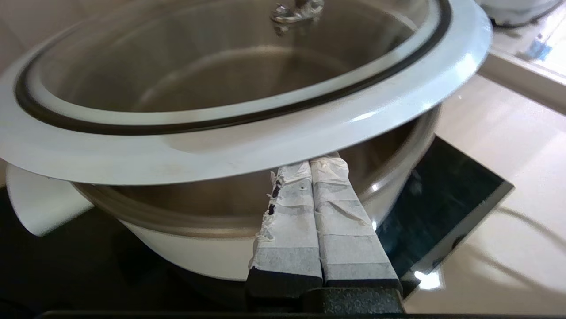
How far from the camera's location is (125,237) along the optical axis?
11.02 inches

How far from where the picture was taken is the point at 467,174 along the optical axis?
31.4 cm

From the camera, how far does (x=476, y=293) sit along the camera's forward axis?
239 millimetres

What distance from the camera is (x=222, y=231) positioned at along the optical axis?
0.16m

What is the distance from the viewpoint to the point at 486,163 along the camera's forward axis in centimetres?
32.2

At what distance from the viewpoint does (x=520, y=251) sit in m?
0.26

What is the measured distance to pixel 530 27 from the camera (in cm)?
45.2

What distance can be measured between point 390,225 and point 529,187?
15.8 centimetres

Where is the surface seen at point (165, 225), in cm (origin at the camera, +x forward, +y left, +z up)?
(15.6, 6.4, -3.4)

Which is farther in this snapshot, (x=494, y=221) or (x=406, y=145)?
(x=494, y=221)

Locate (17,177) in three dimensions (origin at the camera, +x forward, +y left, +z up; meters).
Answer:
(0.204, 0.190, -0.010)

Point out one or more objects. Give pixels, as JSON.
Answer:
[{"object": "lid", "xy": [212, 150]}, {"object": "pot", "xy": [199, 248]}]

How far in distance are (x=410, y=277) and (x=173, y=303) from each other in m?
0.20

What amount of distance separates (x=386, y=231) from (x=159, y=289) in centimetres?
21.3

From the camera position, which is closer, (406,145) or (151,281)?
(406,145)

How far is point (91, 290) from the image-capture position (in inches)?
9.87

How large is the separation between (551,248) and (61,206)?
0.40 m

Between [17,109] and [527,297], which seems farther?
[527,297]
